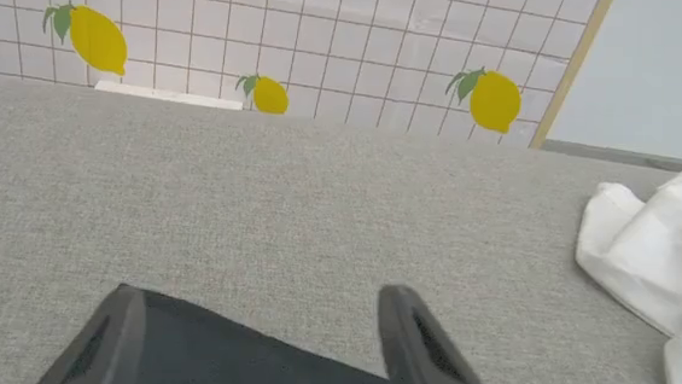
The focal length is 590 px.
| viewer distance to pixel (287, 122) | 39.5 cm. |
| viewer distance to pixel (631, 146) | 126.7 cm. |
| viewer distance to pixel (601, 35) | 113.2 cm. |
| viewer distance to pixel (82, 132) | 31.6 cm. |
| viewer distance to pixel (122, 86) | 86.9 cm. |
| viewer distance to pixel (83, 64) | 84.5 cm. |
